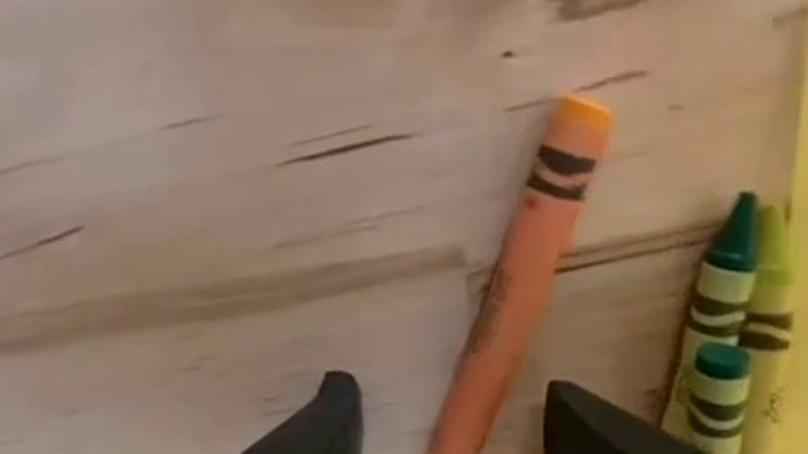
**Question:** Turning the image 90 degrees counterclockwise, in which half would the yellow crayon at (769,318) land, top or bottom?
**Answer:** top

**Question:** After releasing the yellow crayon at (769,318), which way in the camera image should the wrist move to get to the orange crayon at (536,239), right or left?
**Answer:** left

